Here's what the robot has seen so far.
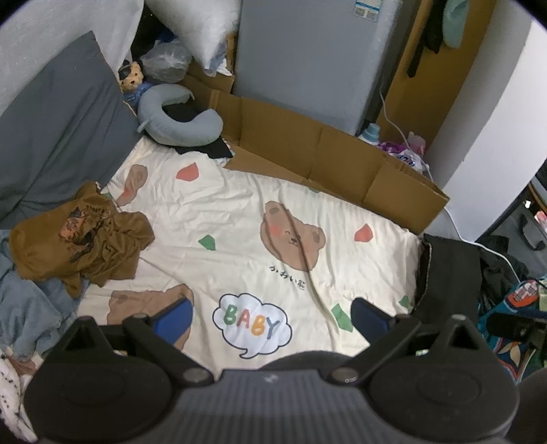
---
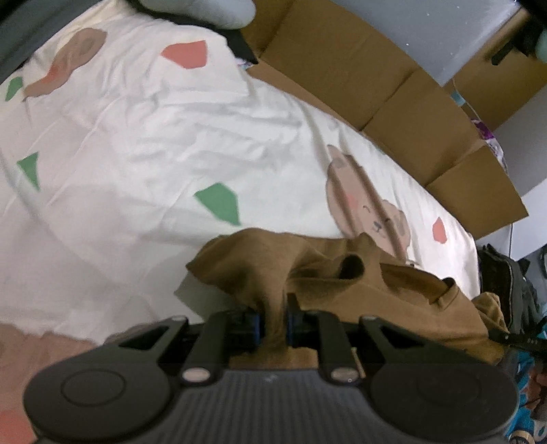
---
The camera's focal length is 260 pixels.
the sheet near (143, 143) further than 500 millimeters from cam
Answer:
No
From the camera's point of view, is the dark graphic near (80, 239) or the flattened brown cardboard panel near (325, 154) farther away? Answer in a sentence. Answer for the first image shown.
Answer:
Looking at the flattened brown cardboard panel near (325, 154) and the dark graphic near (80, 239), the one further back is the flattened brown cardboard panel.
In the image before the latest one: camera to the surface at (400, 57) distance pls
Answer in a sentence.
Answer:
The surface at (400, 57) appears at a camera distance of 634 millimeters.
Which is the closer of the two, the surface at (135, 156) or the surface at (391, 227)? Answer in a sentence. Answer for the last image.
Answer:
From the camera's viewpoint, the closer of the surface at (135, 156) and the surface at (391, 227) is the surface at (135, 156).
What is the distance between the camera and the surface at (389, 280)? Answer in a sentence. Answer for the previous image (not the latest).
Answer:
The camera depth at the surface at (389, 280) is 652 millimeters.
